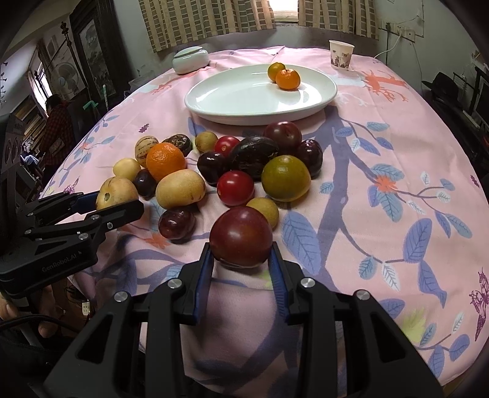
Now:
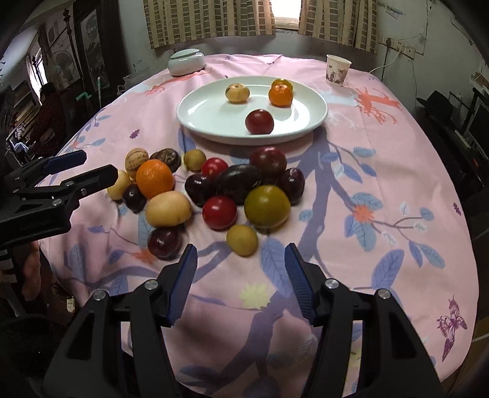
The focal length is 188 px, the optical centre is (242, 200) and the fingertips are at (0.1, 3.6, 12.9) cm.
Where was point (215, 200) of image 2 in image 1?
[230, 174]
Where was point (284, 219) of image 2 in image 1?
[305, 191]
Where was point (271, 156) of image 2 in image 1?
[286, 129]
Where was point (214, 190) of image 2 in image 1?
[228, 167]
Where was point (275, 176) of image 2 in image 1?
[291, 149]
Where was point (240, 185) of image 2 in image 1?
[256, 157]
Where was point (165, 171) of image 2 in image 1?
[176, 153]
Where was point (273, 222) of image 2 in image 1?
[294, 193]
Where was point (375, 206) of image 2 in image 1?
[397, 177]
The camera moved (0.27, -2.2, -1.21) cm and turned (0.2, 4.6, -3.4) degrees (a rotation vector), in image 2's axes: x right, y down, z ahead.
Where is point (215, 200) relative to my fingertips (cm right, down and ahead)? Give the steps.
Match in image 1: (230, 174)
Lens distortion: small
With the camera's turn undone = (230, 174) rotated by (-0.2, -4.6, 3.4) degrees = (216, 173)
Shift in y = 173 - 200 = -27 px
Pixels from centre = 173 - 200 = -27 px
Depth = (focal length × move down - pixels from centre × move ahead) / shift = (188 × (-2.2) - (-27) × (-1.21)) / (-27) = (-413.6 - 32.67) / (-27) = -446.27 / (-27) = 16.5 cm
Right of the camera = (x - centre x) × depth / focal length = (215 - 242) × 16.5 / 188 = -2.4 cm
Down from the camera = (y - centre y) × depth / focal length = (200 - 200) × 16.5 / 188 = 0.0 cm
From the fingertips = (right, down, depth) - fingertips = (-2.4, 0.0, 16.5) - (0.1, 3.6, 12.9) = (-2.5, -3.6, 3.6) cm
Would closing now pinch that exact spot? no
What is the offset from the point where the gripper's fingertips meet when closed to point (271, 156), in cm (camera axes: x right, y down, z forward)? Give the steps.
Match in image 1: (286, 129)
Lens distortion: too large to triangulate
Depth ≈ 19.0 cm
Right of the camera ≈ 3.1 cm
Down from the camera ≈ -4.5 cm
From the fingertips = (right, down, depth) - fingertips = (3.1, -4.5, 19.0) - (0.1, 3.6, 12.9) = (3.0, -8.1, 6.1) cm
Would closing now pinch that exact spot? no
